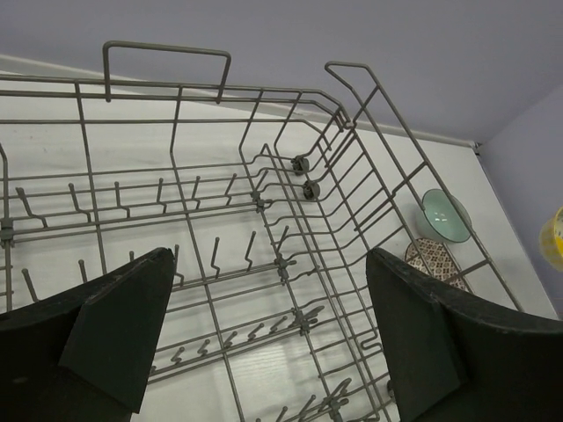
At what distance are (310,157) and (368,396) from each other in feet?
1.32

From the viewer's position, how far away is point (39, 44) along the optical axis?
0.51 metres

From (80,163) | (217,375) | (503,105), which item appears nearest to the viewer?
(217,375)

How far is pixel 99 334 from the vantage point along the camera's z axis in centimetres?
8.9

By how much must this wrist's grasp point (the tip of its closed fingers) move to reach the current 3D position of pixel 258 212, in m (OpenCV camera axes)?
(-0.033, -0.022, 0.365)

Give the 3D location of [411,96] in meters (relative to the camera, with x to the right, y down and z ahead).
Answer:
(0.270, -0.253, 0.725)

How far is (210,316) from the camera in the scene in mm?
419

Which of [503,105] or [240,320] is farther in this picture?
[503,105]

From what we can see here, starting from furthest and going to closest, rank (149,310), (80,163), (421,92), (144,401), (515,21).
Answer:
1. (421,92)
2. (515,21)
3. (80,163)
4. (144,401)
5. (149,310)

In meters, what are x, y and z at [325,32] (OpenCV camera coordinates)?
(0.069, -0.302, 0.562)

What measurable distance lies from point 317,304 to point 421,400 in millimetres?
400

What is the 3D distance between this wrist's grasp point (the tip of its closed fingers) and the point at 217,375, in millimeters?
300

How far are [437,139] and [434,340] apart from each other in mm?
865

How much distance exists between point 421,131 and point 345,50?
336mm

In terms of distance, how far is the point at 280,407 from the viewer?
0.40 metres

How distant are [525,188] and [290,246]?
663 mm

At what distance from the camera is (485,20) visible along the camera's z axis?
0.59 meters

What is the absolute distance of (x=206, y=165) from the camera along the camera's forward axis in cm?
53.0

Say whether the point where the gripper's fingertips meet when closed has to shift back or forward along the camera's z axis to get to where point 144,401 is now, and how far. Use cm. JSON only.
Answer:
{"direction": "forward", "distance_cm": 20.1}

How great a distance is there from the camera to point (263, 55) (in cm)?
58.3

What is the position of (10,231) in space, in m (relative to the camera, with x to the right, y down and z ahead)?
(-0.299, 0.017, 0.373)

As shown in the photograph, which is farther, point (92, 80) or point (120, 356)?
point (92, 80)

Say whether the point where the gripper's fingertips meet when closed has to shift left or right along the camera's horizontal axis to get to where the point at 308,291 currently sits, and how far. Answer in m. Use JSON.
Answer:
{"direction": "right", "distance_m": 0.040}

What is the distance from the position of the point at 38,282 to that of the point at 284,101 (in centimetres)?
37.5

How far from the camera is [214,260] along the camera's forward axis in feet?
1.48

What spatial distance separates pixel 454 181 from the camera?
2.565ft

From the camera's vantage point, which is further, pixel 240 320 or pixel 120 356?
pixel 240 320
